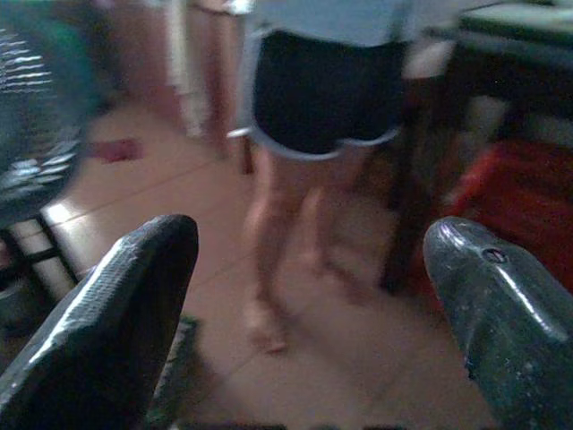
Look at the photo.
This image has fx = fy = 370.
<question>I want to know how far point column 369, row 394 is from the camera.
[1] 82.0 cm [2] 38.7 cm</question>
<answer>1</answer>
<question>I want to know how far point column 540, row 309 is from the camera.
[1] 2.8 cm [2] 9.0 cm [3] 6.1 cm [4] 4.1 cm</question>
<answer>3</answer>
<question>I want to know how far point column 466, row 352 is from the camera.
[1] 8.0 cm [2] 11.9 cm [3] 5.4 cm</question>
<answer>1</answer>
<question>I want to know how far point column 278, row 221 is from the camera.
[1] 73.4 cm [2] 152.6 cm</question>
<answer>1</answer>
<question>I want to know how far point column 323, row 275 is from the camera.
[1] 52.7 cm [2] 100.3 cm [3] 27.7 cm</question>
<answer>2</answer>
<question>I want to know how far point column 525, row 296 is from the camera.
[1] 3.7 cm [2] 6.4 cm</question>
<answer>2</answer>
